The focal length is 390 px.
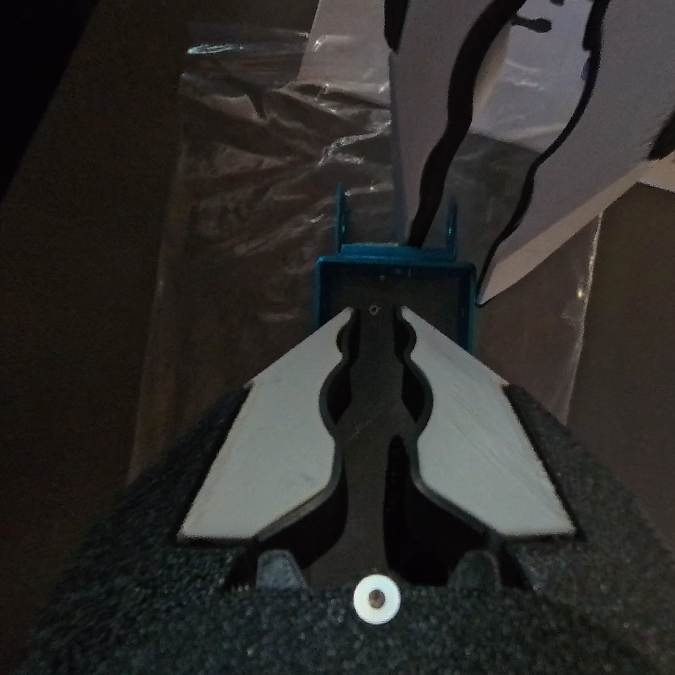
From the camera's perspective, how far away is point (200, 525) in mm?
67

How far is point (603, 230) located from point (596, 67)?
0.278 feet

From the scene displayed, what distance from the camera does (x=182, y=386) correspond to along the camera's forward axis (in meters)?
0.172

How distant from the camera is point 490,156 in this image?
157 millimetres

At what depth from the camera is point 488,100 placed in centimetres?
15.7

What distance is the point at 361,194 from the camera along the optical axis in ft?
0.537

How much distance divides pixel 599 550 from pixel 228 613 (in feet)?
0.179

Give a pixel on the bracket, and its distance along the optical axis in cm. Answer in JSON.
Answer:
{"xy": [369, 261], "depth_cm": 13.7}

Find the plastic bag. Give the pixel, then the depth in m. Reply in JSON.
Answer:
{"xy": [268, 211], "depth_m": 0.169}

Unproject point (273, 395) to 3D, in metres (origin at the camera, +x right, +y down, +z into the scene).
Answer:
(-0.014, 0.014, 0.094)

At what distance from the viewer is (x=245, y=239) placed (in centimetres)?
17.0

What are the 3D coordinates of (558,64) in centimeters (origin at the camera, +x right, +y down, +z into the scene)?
(9.1, -11.1, 15.4)

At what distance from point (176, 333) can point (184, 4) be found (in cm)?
13.6

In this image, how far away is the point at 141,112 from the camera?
176 mm

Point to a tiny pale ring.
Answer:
(373, 308)

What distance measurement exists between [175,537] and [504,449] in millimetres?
61

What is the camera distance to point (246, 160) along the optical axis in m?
0.170
